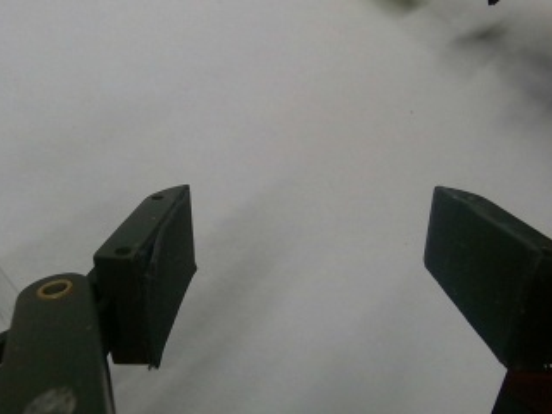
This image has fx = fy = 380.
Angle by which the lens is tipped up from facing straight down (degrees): 34°
